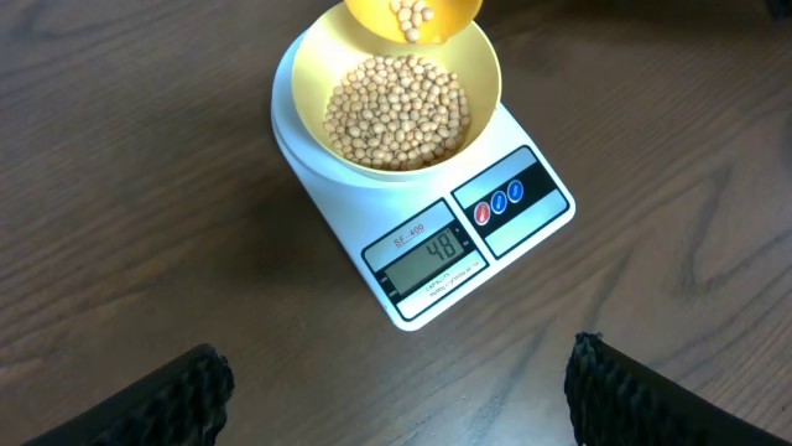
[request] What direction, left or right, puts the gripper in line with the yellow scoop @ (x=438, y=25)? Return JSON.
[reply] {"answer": "right"}
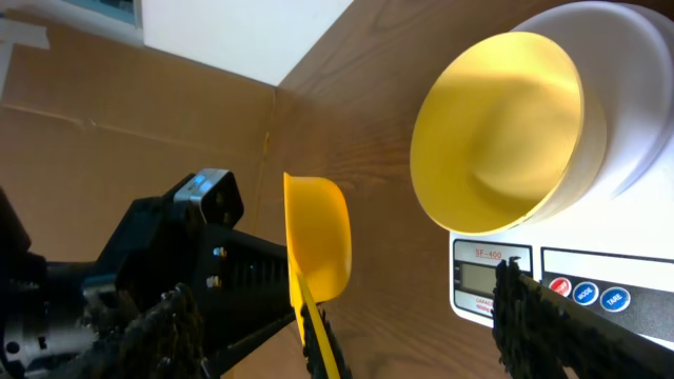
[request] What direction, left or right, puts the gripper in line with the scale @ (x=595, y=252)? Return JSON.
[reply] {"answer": "right"}
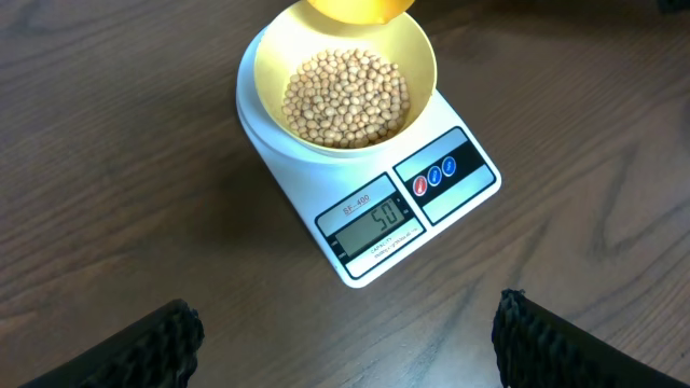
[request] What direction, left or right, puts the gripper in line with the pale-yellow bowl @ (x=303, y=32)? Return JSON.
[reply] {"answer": "left"}
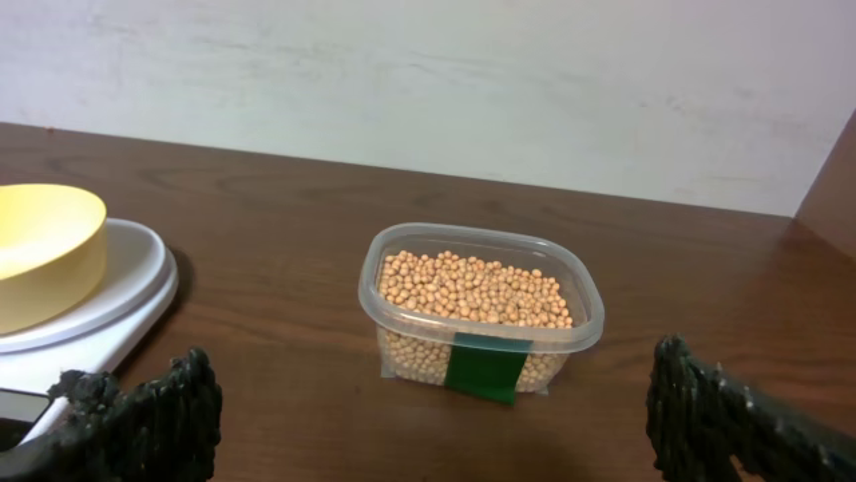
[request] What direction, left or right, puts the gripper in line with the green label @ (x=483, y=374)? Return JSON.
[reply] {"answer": "right"}
